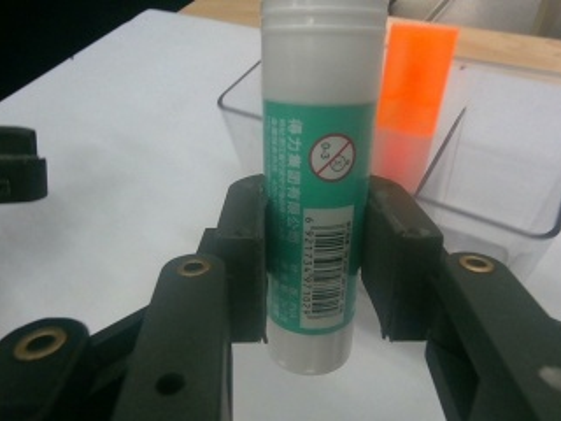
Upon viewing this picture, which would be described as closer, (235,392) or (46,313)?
(235,392)

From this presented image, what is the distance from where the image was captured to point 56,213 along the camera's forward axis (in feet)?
0.920

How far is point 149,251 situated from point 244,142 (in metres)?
0.119

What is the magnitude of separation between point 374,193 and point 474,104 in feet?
0.300

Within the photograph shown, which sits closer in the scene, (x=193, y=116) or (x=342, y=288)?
(x=342, y=288)

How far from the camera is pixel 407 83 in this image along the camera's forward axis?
0.151 metres

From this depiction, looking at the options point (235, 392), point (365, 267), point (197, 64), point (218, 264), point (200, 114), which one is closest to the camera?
point (218, 264)

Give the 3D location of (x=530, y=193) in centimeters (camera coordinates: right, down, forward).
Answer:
(14.1, -0.9, 21.2)

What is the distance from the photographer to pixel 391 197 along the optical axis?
0.091m

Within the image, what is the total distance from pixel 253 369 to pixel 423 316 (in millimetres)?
127

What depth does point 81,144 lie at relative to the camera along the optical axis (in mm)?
331

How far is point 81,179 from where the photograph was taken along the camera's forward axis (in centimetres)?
30.0

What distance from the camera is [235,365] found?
0.619ft

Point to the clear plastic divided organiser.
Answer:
[526,149]

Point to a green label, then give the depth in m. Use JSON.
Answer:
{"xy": [318, 218], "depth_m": 0.090}

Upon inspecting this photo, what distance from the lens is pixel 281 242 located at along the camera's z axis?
3.72 inches

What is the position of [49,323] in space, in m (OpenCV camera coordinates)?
(-0.037, 0.018, 0.061)

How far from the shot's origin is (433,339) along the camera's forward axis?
0.253 ft

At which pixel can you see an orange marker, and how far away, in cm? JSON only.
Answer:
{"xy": [414, 97], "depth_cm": 15.4}

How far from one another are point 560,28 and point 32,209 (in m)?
1.765
